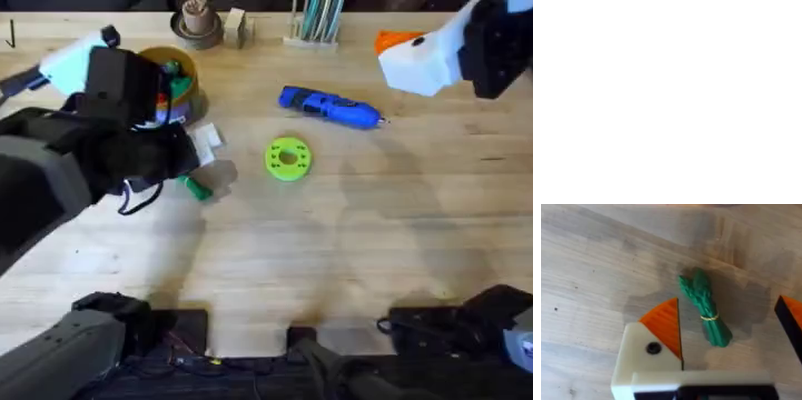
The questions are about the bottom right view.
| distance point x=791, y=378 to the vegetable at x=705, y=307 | 19.1 centimetres. |
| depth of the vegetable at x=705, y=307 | 20.9 centimetres. |
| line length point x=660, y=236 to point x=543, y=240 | 11.2 centimetres. |
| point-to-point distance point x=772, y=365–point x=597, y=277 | 25.3 centimetres. |
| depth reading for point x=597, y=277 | 20.8 centimetres. |
